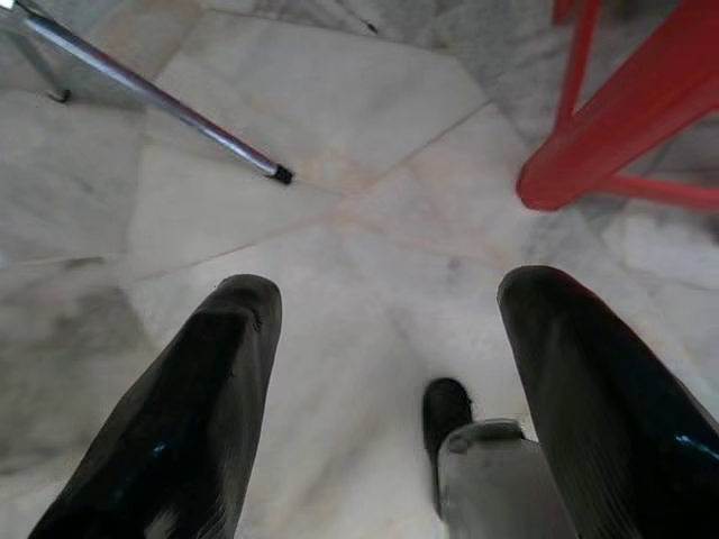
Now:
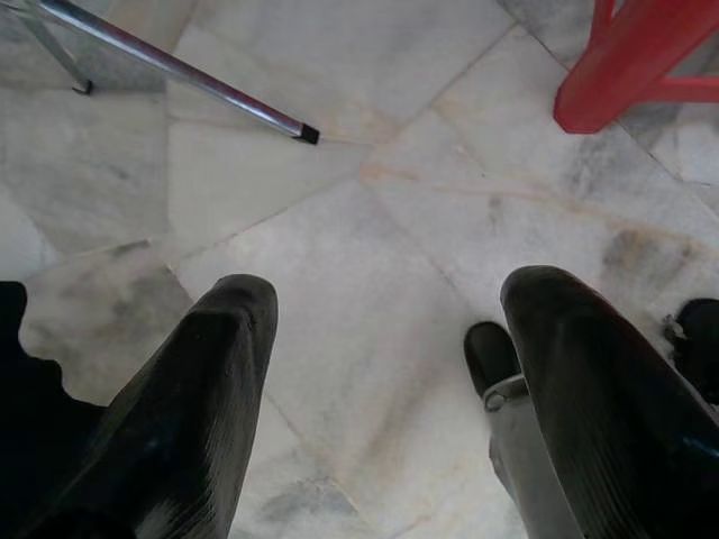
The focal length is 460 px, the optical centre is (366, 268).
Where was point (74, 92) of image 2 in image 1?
[49, 99]
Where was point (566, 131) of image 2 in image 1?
[527, 207]
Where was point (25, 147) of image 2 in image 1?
out of view
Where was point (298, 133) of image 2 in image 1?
[272, 172]
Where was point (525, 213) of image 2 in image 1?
[481, 278]
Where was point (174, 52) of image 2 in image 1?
[158, 77]
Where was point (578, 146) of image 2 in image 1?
[535, 222]
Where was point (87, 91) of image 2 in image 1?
[62, 100]
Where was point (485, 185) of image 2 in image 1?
[447, 247]
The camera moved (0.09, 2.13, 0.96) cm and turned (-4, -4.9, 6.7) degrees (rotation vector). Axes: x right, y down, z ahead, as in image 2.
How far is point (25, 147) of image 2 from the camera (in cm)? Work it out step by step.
Same point in image 1: out of view, so can't triangulate
Depth: about 75.9 cm
